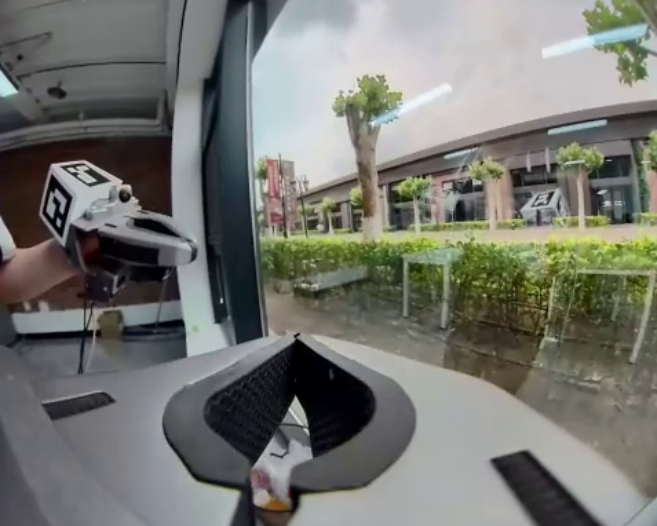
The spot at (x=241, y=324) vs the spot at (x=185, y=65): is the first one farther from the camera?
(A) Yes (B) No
B

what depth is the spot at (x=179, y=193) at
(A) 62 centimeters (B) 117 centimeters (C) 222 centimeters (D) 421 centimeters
B

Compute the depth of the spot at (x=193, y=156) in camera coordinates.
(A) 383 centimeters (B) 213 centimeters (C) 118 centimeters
C

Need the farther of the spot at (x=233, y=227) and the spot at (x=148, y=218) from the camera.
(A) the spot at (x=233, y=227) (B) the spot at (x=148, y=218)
A

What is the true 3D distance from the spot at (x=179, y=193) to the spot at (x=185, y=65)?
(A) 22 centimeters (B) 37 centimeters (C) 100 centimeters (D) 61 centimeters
C

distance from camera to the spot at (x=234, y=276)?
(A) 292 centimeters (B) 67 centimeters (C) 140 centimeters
B

